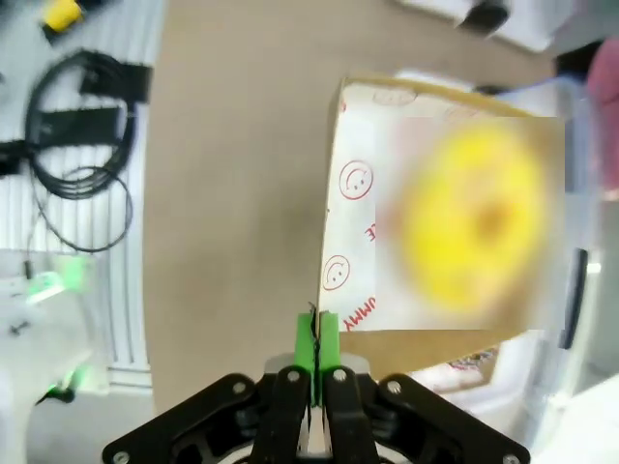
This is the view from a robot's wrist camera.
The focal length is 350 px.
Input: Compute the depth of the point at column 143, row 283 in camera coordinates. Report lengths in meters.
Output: Around 0.359m
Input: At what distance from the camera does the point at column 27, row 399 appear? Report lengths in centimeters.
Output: Around 26.4cm
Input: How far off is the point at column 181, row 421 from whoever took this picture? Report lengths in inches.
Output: Around 3.2in
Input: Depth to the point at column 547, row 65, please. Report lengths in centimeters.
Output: Around 43.6cm
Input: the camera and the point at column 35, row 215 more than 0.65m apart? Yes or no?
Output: No
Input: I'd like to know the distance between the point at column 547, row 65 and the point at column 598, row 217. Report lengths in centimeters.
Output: Around 34.4cm
